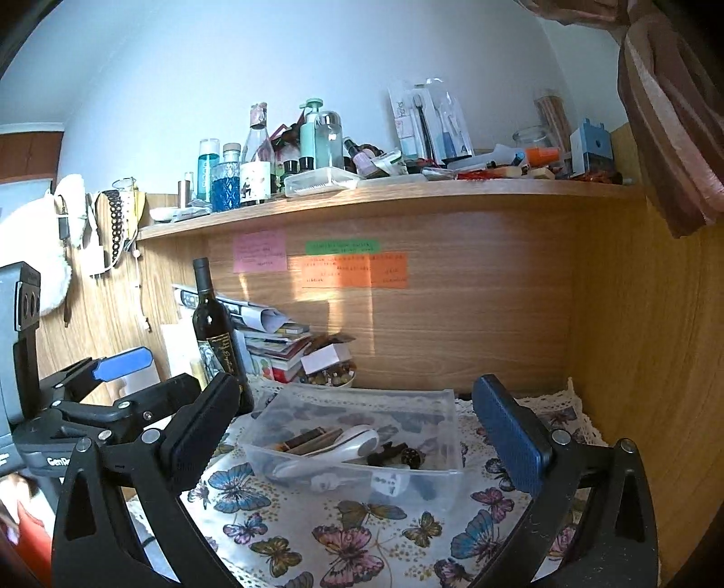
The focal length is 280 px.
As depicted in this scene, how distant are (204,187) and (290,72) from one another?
0.323m

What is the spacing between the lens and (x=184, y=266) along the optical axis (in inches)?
21.18

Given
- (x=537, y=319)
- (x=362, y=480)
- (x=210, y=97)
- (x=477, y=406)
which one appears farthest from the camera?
(x=210, y=97)

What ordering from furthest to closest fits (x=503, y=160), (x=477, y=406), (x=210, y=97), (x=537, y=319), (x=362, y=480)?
1. (x=210, y=97)
2. (x=537, y=319)
3. (x=362, y=480)
4. (x=503, y=160)
5. (x=477, y=406)

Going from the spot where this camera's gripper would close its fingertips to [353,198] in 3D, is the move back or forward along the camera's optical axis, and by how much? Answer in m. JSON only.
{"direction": "forward", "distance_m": 0.135}

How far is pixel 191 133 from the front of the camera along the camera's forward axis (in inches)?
22.00

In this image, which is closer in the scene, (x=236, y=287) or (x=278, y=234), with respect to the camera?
(x=278, y=234)

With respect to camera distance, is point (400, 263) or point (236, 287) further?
point (236, 287)

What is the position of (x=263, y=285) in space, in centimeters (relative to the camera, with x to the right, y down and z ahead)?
(-19.8, -3.1, 57.9)

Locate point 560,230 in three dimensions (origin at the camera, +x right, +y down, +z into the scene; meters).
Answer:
(0.349, -0.118, 0.370)

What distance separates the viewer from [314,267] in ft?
1.743

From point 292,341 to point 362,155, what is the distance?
32.3cm

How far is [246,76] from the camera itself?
1.571 ft

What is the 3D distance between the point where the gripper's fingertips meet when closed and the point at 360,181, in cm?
20.9

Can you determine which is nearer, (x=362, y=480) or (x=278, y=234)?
(x=362, y=480)

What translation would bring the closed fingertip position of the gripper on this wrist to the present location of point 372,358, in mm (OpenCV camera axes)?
(33, 77, 409)

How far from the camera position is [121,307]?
0.385 metres

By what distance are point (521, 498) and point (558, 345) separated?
30.2cm

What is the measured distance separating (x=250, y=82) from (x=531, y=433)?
762 mm

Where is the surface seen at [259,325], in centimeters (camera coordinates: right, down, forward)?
(-16.5, 4.4, 46.3)

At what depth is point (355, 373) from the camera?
1.820 ft

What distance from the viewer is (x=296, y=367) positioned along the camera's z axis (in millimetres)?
496

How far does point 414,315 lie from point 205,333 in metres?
0.362

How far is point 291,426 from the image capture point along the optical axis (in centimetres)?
41.7

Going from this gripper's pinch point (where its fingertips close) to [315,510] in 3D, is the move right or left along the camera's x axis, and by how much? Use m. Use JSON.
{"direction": "left", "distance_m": 0.047}

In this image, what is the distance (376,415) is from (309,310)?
0.245 m

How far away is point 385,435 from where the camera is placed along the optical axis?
0.387 meters
